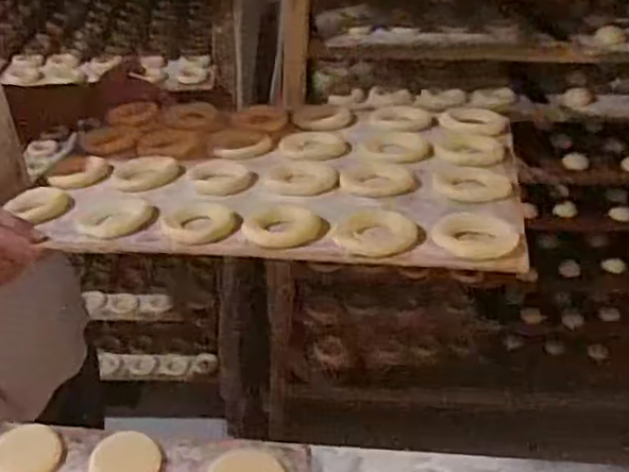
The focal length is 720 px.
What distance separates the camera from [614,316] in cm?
175.3

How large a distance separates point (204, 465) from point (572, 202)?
1187 mm

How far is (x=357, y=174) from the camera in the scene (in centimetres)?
83.4

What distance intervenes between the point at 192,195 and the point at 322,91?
0.606m

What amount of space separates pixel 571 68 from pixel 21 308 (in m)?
1.095

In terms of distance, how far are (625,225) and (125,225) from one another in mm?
1252

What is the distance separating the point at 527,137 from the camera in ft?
5.365

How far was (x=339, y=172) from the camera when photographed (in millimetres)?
842

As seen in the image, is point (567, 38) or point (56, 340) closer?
point (56, 340)

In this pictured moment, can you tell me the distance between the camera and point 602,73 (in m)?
1.438

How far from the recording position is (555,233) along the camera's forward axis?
1.694 meters

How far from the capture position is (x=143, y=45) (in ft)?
4.990

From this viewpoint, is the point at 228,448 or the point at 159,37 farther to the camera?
the point at 159,37

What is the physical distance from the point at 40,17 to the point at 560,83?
3.834 feet

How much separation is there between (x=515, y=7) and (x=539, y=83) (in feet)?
0.518

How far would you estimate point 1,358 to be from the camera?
0.930 metres

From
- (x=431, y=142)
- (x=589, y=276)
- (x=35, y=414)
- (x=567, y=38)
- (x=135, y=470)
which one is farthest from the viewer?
(x=589, y=276)

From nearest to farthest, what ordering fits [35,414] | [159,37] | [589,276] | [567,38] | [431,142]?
[431,142] → [35,414] → [567,38] → [159,37] → [589,276]

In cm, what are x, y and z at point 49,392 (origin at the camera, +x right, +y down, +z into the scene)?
(-38.7, 22.9, 102.0)

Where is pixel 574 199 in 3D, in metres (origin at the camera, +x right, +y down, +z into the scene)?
(0.568, -0.082, 1.638)

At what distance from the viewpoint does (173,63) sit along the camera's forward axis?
1.381 metres

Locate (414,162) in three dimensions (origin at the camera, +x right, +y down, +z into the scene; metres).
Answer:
(0.120, -0.089, 0.878)

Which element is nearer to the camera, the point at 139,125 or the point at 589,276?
the point at 139,125
